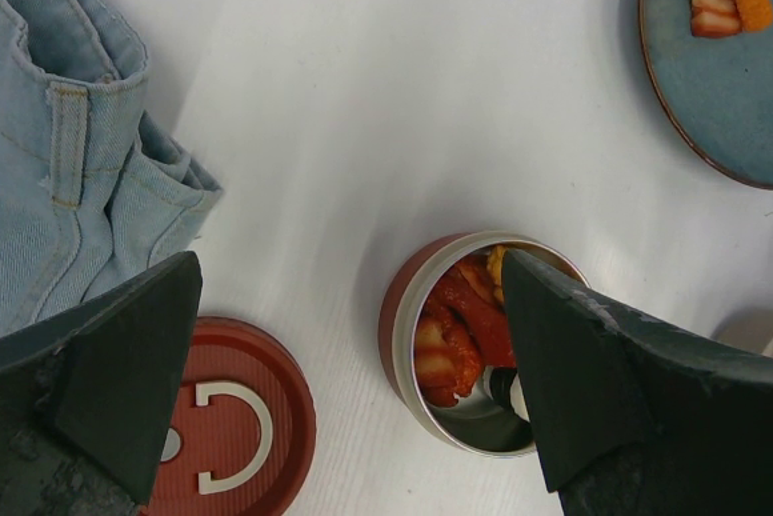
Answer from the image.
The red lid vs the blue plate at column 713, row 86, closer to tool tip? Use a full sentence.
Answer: Comparing distances from the fingertips to the red lid and to the blue plate, the shorter one belongs to the red lid.
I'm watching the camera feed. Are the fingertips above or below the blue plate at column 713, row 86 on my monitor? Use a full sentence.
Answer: In the shot, the fingertips are below the blue plate at column 713, row 86.
